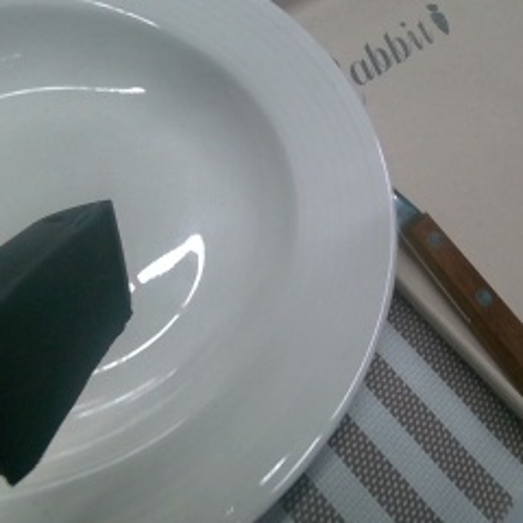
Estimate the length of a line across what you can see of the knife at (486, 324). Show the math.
Actual size ≈ 1.5 cm
Edge pixels: (475, 334), (507, 308)
Size in pixels = √((507 − 475)² + (334 − 308)²) = 41 px
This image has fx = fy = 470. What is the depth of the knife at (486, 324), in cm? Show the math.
Distance from the camera = focal length × actual size / size in pixels = 470 × 1.5 / 41 = 17.2 cm
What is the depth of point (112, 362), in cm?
14.2
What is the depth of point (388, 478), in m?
0.152
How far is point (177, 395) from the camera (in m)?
0.136
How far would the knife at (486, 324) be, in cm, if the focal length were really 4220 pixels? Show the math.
Distance from the camera = focal length × actual size / size in pixels = 4220 × 1.5 / 41 = 154.4 cm
